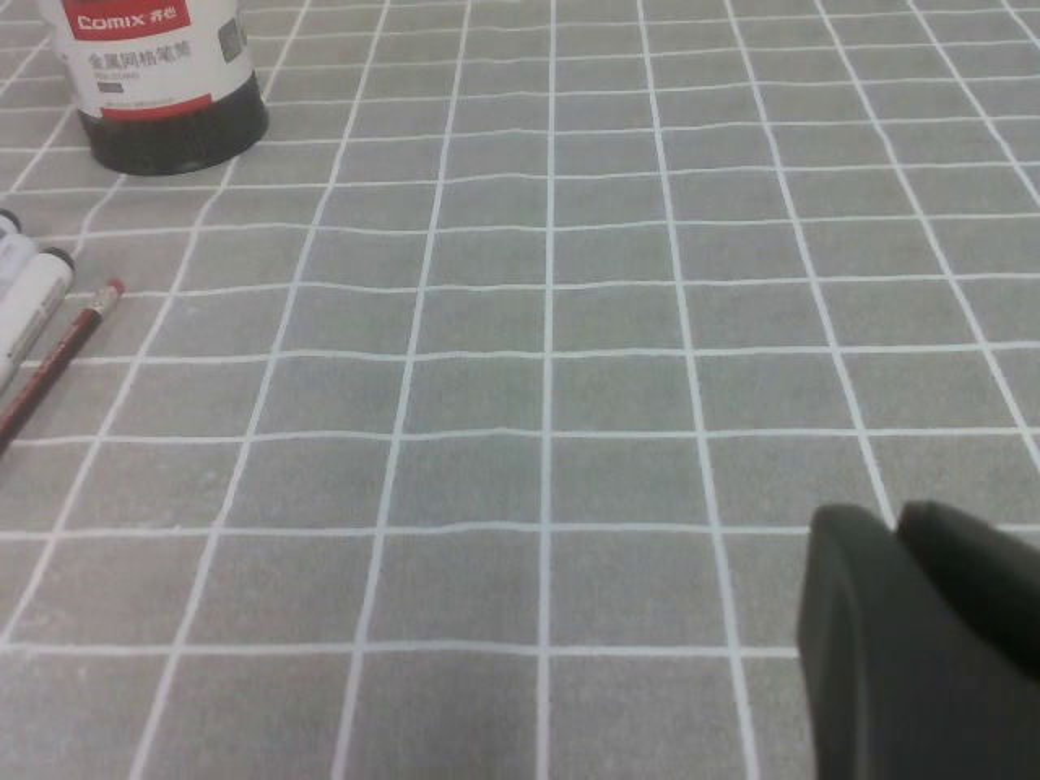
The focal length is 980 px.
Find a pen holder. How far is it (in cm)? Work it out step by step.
Pixel: (155, 82)
Endpoints: (75, 96), (249, 51)
Size in the image = √((249 - 75)² + (96 - 51)²) = 180 px
Real size ≈ 7.7 cm
Depth = focal length · real size / size in the image = 980 · 7.7 / 180 = 41.9 cm
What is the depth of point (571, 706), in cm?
23.7
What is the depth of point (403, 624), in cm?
25.8
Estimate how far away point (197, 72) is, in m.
0.419
